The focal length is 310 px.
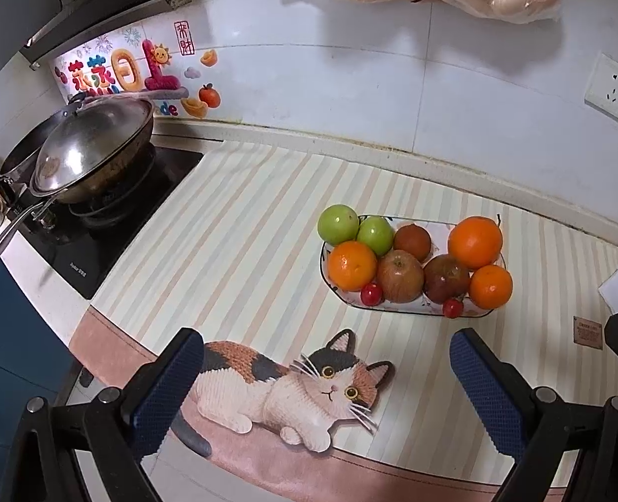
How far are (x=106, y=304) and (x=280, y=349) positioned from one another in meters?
0.317

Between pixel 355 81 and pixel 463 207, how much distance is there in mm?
290

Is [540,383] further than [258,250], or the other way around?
[258,250]

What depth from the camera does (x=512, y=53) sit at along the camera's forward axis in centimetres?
29.2

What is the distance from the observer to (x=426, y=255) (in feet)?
1.310

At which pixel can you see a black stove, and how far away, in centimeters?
[124, 222], 53.9 centimeters

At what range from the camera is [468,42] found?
31.5 cm

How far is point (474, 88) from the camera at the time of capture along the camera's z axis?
36.8 centimetres

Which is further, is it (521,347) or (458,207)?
(458,207)

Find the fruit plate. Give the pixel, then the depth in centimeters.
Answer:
(417,305), 38.5 centimeters

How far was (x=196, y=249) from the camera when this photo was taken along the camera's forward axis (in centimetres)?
48.8

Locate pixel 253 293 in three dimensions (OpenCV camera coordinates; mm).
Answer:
(-80, 61, 432)

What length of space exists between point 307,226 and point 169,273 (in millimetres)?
241

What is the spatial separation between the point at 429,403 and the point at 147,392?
344 millimetres

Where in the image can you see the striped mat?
[248, 252]

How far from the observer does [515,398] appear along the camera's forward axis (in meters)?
0.064

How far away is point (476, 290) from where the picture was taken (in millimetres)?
347

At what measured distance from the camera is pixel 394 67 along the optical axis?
1.314 feet

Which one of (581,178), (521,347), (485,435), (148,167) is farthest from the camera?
(148,167)

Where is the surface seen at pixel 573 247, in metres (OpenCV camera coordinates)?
(0.496, -0.002, 0.416)
